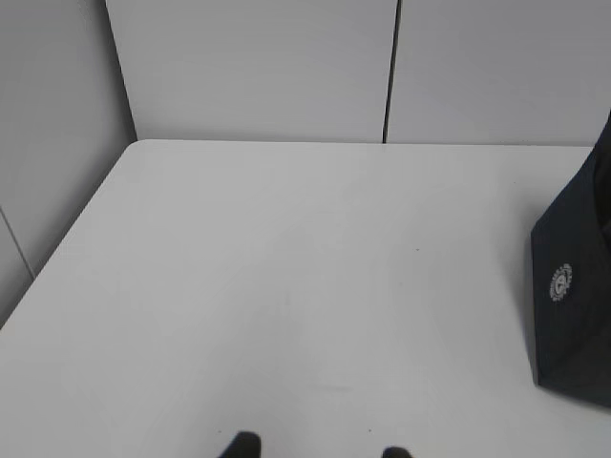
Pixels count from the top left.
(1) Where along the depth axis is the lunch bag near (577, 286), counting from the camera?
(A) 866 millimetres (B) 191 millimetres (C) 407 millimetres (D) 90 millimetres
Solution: C
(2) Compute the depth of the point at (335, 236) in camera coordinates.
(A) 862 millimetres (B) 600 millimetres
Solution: B
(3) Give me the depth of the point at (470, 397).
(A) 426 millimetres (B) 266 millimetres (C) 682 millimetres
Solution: A
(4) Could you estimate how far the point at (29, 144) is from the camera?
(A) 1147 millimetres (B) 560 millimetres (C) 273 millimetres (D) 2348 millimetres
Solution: B
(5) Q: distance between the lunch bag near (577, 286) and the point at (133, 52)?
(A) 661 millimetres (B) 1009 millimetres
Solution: A
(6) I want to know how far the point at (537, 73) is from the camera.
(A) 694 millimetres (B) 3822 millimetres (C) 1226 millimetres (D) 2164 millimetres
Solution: A
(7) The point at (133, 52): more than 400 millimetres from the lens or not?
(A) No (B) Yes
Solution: B
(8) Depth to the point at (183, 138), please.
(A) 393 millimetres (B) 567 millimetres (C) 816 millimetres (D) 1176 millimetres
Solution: C
